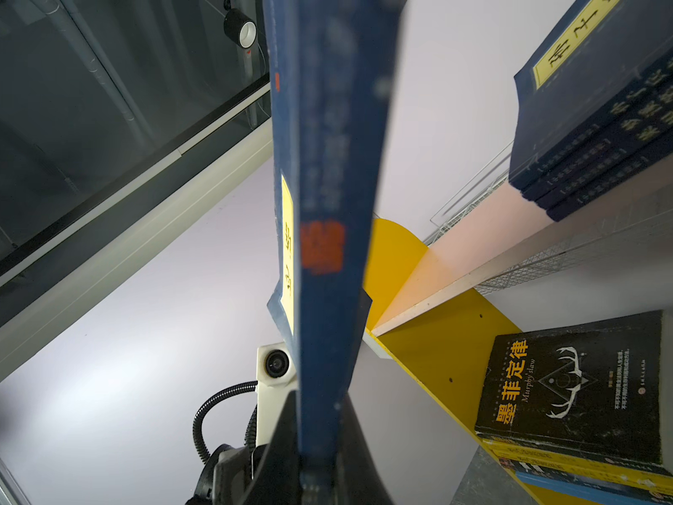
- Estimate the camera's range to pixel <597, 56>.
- Close to 162 mm.
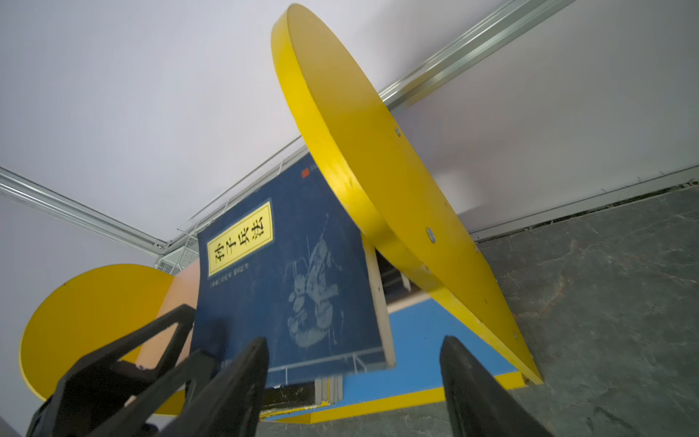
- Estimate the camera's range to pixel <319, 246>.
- Close to 149 mm.
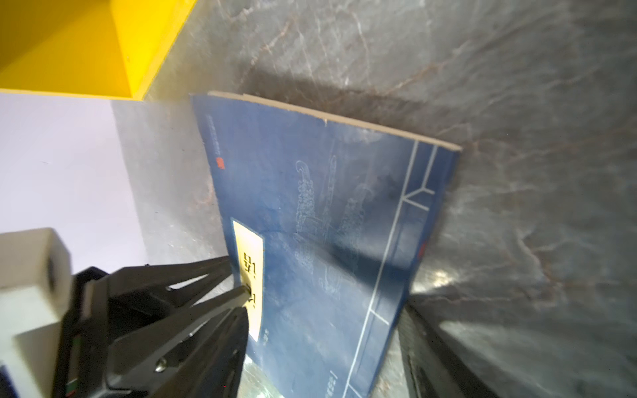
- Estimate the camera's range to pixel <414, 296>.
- Close to 92 mm.
